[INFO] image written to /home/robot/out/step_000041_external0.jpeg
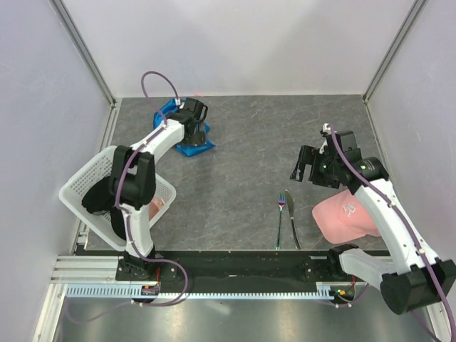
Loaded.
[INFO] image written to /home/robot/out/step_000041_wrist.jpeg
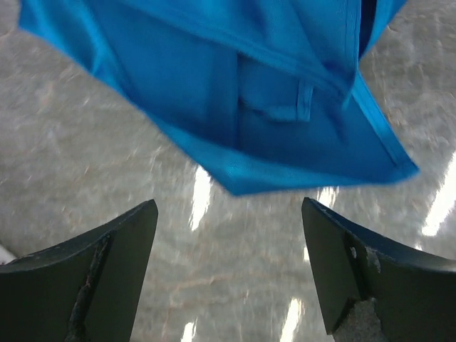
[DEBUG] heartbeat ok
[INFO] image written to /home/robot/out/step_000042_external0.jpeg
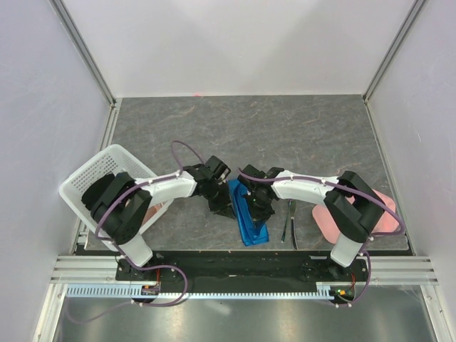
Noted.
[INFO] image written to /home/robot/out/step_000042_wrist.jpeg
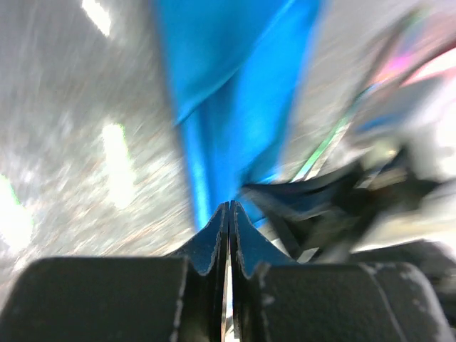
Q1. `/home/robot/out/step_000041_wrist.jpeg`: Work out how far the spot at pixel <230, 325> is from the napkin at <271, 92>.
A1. 20.4 cm

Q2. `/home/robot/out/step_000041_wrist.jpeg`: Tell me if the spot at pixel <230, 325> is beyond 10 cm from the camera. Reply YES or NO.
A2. YES

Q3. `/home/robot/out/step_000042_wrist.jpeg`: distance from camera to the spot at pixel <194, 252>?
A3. 8.1 cm

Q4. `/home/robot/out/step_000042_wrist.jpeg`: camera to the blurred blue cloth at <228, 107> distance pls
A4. 18.1 cm

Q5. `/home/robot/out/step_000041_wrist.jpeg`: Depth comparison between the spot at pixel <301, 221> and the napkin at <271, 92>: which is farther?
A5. the spot at pixel <301, 221>

